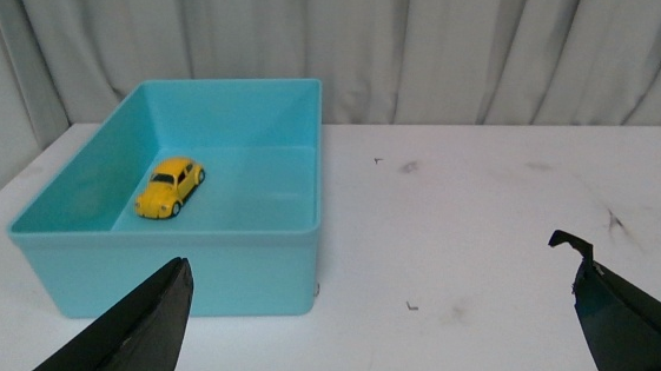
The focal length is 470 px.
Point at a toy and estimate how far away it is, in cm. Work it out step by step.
Location: (169, 187)
Edge pixels: (145, 217), (190, 159)
Apparent span = sqrt((190 - 145)**2 + (217 - 159)**2) = 73 px
Physical span ~ 8.3 cm
Distance from the camera = focal length * physical span / apparent span = 470 * 8.3 / 73 = 53.4 cm
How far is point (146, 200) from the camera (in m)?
0.509
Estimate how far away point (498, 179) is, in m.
0.611
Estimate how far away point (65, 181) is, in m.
0.426
